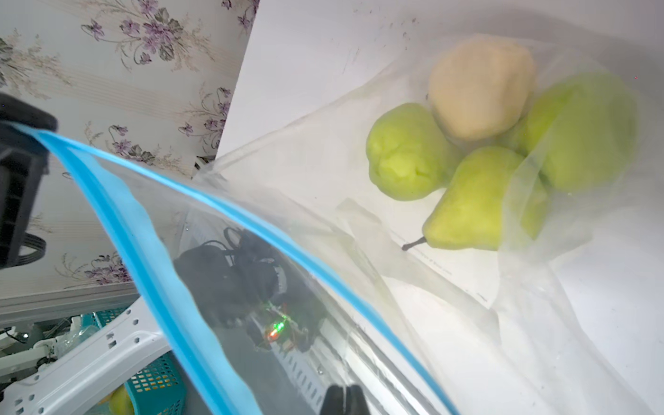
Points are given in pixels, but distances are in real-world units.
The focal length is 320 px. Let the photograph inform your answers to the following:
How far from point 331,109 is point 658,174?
1.038ft

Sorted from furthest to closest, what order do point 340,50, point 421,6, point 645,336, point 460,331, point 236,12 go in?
point 236,12, point 340,50, point 421,6, point 460,331, point 645,336

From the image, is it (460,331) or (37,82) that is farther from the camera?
(37,82)

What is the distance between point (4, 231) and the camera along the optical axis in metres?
0.13

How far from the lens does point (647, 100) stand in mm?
219

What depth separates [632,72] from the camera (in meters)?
0.22

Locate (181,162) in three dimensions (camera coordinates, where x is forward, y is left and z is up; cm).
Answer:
(63.4, 29.4, 8.1)

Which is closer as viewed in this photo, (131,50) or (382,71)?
(382,71)

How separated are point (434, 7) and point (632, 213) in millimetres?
246

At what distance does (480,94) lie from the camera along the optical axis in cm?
23.7

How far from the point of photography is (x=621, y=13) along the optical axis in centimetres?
23.1

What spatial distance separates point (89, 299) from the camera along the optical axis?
1.980ft

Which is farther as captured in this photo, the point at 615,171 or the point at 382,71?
the point at 382,71

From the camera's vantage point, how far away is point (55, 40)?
44.6 centimetres

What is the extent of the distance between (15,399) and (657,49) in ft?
2.00

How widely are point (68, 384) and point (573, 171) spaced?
475mm

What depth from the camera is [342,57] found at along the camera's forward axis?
16.02 inches

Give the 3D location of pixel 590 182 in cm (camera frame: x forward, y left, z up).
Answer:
(21.4, -17.5, 1.5)

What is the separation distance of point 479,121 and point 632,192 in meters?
0.11

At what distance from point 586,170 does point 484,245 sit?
77 mm

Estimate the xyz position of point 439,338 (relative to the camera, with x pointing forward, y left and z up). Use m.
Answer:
(0.307, -0.106, -0.121)

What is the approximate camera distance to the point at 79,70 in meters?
0.48

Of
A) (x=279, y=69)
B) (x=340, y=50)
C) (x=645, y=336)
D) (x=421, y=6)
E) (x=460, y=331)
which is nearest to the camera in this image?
(x=645, y=336)
